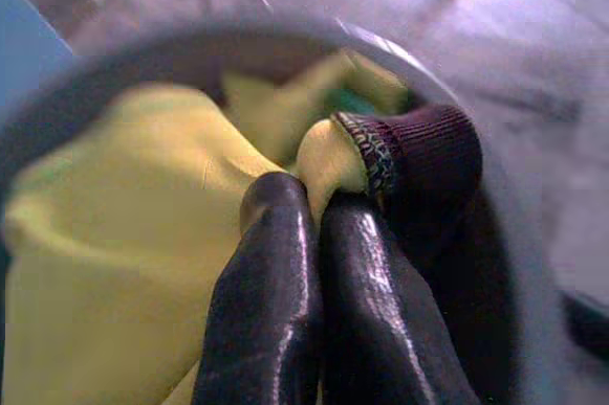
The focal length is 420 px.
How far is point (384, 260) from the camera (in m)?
0.064
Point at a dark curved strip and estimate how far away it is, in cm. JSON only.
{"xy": [269, 302], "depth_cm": 5.7}
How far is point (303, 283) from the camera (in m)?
0.060
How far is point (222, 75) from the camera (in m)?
0.271
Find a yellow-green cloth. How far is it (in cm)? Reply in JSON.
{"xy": [144, 175], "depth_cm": 15.1}
